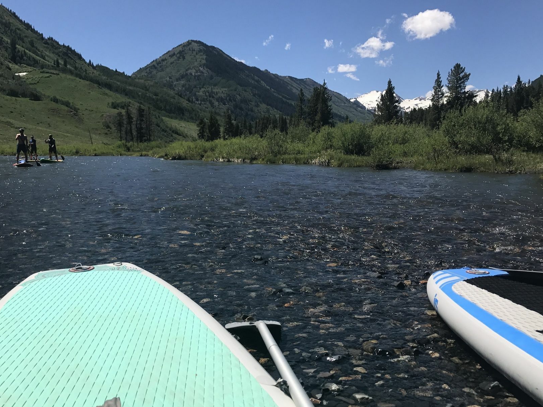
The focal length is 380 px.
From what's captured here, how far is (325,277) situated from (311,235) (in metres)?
3.64

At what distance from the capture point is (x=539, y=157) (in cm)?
3727

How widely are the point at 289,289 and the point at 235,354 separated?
3.61m

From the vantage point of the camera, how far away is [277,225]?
1307 centimetres

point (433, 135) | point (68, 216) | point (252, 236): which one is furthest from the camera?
point (433, 135)

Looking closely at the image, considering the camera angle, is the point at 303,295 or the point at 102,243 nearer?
the point at 303,295

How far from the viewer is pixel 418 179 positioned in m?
29.6

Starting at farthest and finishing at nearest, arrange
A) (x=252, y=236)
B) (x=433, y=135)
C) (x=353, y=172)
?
(x=433, y=135) → (x=353, y=172) → (x=252, y=236)

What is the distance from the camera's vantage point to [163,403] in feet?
9.80

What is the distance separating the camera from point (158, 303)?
5.13m

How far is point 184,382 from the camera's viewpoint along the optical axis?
331 centimetres

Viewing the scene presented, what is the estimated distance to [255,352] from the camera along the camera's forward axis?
5085 mm

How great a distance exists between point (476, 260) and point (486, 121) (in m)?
39.2

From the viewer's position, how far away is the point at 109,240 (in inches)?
424

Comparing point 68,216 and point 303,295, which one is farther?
point 68,216

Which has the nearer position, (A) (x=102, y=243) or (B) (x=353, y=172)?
(A) (x=102, y=243)

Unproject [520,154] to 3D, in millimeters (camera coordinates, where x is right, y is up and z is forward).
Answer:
(25636, 5010, 39199)

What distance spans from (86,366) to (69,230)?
986 centimetres

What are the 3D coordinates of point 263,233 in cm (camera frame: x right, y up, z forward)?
(-27, -96, 1193)

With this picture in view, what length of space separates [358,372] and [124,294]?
339cm

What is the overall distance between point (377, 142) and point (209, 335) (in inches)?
1931

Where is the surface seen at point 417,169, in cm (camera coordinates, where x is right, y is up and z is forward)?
(1562, 364, 4040)

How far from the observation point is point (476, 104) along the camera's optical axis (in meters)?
45.6
